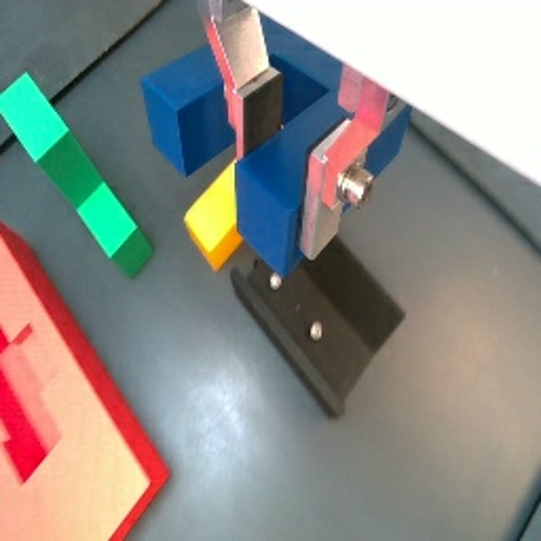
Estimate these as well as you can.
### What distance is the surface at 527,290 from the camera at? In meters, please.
0.310 m

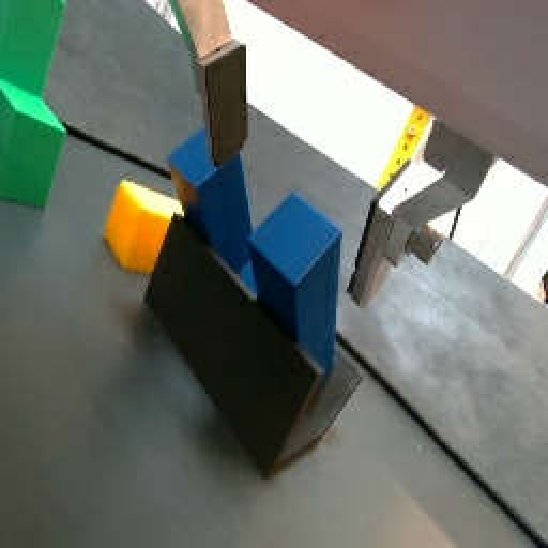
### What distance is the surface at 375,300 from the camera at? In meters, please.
0.406 m

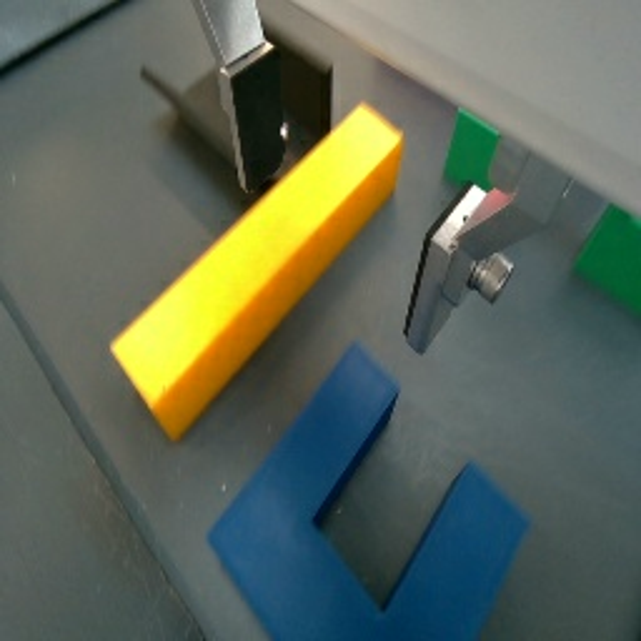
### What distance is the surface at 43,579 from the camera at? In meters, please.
0.158 m

